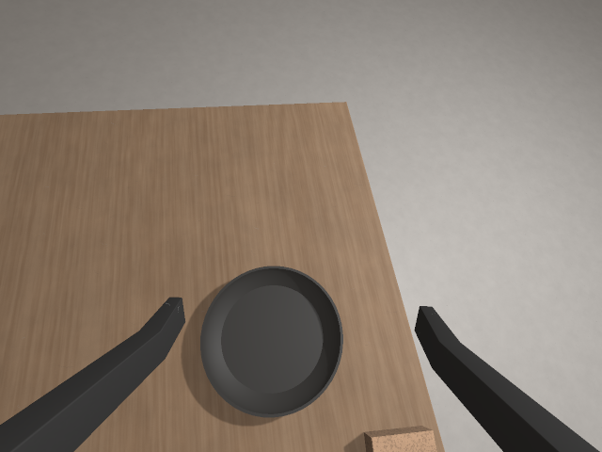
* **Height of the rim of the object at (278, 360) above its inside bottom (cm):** 1.9
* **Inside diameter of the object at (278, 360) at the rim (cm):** 16.0
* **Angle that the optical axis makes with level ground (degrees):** 66
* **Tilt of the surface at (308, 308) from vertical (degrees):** 89
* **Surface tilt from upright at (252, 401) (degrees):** 45
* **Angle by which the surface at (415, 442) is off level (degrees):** 0
